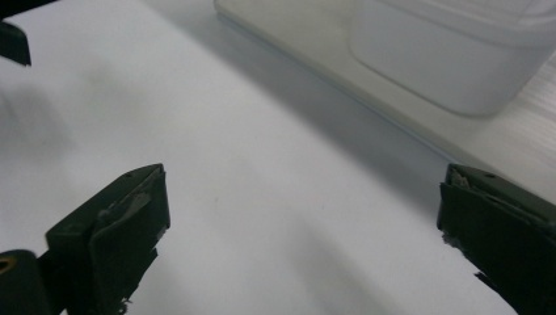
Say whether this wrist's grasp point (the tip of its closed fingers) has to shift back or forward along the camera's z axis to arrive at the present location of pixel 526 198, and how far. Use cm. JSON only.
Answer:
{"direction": "back", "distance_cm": 4.3}

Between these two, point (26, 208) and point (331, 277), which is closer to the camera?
point (331, 277)

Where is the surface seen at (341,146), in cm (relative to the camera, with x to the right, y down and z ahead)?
(4.4, -0.7, 19.7)

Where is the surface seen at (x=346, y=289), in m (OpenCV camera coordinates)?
(0.035, 0.068, 0.145)

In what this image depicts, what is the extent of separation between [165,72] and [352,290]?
0.743ft

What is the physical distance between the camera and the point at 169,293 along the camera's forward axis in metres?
0.149

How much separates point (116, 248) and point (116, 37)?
0.298m

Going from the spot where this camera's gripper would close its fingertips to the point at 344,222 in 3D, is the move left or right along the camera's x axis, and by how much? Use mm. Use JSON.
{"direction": "right", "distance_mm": 30}

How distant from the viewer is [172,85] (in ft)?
0.797

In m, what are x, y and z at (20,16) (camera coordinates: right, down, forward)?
(-0.289, -0.158, 0.320)

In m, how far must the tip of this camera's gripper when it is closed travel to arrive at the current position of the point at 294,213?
0.064

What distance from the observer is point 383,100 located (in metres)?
0.197

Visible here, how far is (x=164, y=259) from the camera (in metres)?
0.159

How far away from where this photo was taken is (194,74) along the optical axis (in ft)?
0.823

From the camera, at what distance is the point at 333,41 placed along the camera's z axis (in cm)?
24.2

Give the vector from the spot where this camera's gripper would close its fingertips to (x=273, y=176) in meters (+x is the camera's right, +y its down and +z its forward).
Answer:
(-0.012, 0.006, 0.074)

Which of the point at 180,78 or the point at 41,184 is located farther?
the point at 180,78

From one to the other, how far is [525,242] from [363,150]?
0.132m

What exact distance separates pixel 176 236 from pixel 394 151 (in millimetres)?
149

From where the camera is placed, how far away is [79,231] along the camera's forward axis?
5.6 cm

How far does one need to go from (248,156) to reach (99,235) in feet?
0.458

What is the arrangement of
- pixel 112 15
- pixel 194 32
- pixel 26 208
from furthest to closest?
pixel 112 15 → pixel 194 32 → pixel 26 208

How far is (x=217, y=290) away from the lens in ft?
0.487

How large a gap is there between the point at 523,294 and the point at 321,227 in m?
0.105

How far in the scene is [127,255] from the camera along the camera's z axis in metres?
0.068

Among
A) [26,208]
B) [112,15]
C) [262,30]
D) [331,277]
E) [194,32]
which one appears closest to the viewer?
[331,277]
